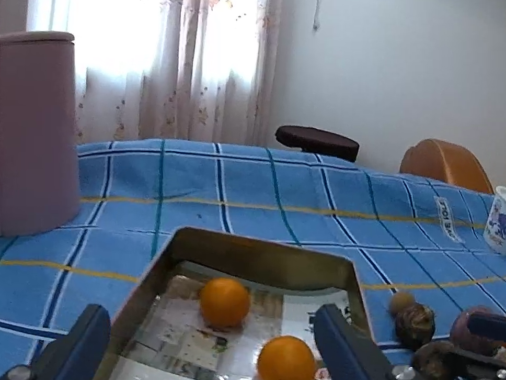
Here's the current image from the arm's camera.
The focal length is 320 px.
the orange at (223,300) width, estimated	36 mm.
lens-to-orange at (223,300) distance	214 mm.
